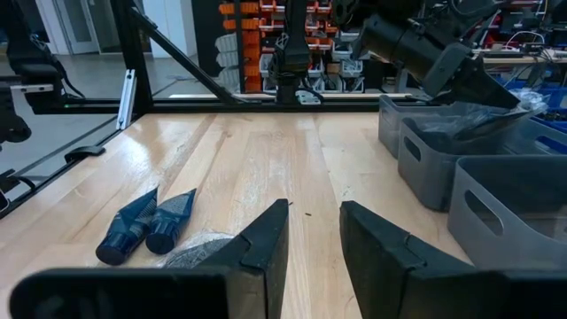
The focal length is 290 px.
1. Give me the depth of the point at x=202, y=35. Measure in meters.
3.243 meters.
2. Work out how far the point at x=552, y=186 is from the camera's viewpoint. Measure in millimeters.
325 millimeters.
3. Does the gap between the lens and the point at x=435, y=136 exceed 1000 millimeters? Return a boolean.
False
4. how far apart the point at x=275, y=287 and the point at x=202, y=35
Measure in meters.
3.618 meters.
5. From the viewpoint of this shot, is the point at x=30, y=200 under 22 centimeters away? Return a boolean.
False
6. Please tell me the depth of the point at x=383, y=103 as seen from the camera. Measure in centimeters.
52.8 centimeters.
